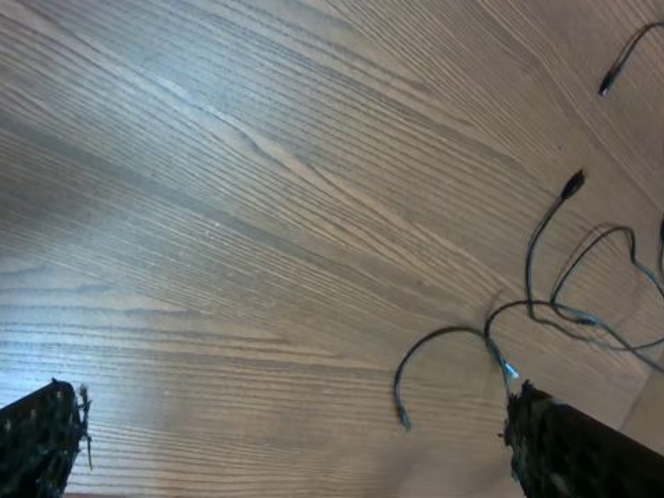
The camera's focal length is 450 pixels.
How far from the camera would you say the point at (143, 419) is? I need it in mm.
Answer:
Close to 396 millimetres.
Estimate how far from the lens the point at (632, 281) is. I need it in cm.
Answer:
Depth: 74.6 centimetres.
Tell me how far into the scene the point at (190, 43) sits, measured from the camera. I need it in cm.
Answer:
The camera is 32.8 centimetres from the point at (190, 43).
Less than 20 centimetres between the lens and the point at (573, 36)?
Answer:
Nope.
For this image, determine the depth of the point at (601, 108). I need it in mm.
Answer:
Maybe 582 millimetres.
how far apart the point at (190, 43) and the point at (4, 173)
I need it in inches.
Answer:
roughly 6.3 inches
